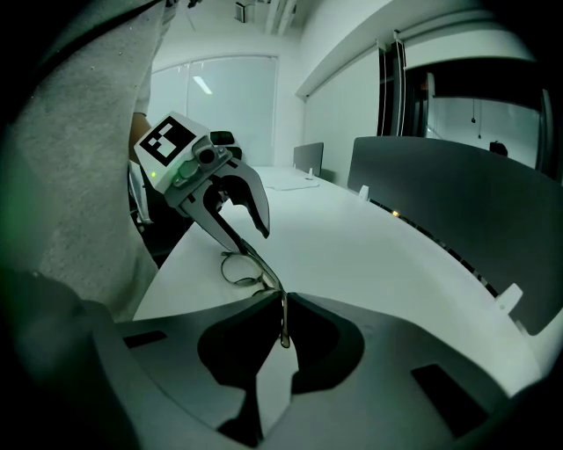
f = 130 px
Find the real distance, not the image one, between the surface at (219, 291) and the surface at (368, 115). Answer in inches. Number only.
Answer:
42.7
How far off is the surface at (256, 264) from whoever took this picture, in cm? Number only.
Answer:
18.3
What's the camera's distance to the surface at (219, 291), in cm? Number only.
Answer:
14.1
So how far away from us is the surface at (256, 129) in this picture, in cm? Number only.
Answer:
156.8
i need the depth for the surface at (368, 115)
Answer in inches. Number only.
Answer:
23.7
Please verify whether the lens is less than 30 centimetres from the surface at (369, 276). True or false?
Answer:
True.
